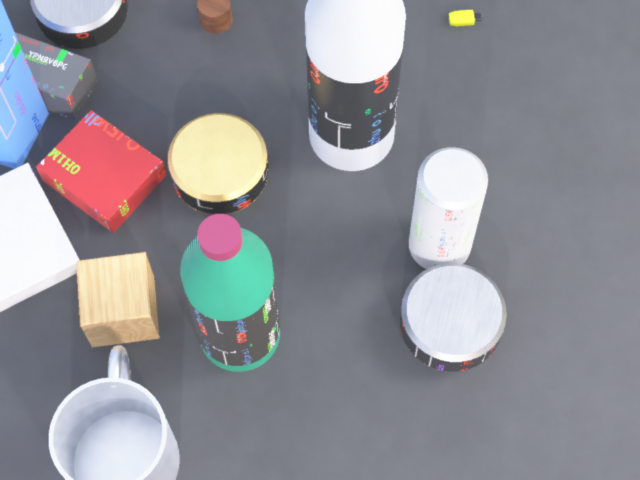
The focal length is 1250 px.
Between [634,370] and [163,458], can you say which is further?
[634,370]

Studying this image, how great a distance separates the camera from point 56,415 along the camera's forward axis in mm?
925

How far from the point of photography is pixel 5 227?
1057 millimetres

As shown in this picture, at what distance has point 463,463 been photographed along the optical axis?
99.3cm

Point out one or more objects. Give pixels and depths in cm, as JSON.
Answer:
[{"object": "can", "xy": [218, 163], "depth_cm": 106.3}, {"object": "box", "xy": [102, 171], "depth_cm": 106.8}]

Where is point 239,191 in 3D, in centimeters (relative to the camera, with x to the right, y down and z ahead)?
(-6.8, -4.1, 105.4)

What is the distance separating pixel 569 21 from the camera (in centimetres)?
115.8

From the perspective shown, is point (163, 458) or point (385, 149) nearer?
point (163, 458)

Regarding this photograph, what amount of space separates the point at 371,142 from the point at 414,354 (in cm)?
18.3

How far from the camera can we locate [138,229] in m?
1.08

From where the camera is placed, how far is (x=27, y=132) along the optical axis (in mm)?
1091

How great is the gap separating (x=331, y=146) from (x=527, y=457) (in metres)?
0.31

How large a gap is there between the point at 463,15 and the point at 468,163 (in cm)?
25.2

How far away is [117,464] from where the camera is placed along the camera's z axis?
991 millimetres

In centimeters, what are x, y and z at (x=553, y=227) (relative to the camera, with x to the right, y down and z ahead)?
(20.1, -1.1, 107.5)

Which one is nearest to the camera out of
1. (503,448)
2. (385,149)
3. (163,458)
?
(163,458)

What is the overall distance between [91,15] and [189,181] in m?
0.19

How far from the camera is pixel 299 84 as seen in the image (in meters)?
1.13
